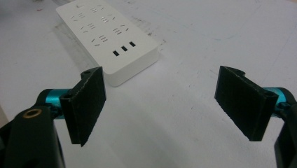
### Q: distance between point (290,77) and the power strip seen at (108,38)?
A. 0.436 metres
B. 0.162 metres
C. 0.715 metres
D. 0.266 metres
D.

### quick q: point (122,36) under 0.5 metres from the cam?
A. Yes
B. No
A.

### What is the true 3D distance from point (171,62) to point (59,82)?
A. 0.036 metres
B. 0.173 metres
C. 0.079 metres
B.

### distance camera the power strip seen at (108,38)
A. 0.232 metres
B. 0.162 metres
C. 0.079 metres
D. 0.113 metres
A.

### How far does point (59,82) lie from the point of view of this shot?
A. 0.434 metres
B. 0.120 metres
C. 0.228 metres
D. 0.063 metres
C.

### distance from camera to point (207,52)?
A. 0.112 metres
B. 0.245 metres
B.

### Depth estimate for point (190,46), please.
A. 0.375 metres
B. 0.552 metres
C. 0.254 metres
C.

